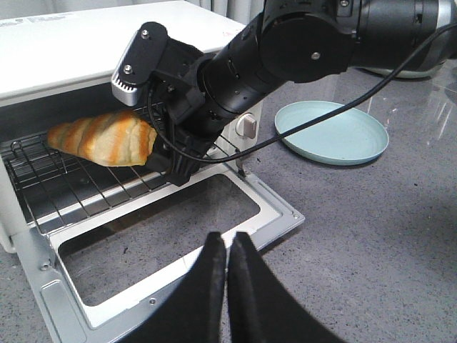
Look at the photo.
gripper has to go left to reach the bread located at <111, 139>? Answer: yes
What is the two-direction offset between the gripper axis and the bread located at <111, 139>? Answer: left by 12.6 centimeters, down by 4.7 centimeters
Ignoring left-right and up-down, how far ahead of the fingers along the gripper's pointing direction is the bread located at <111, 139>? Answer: about 27.8 centimeters
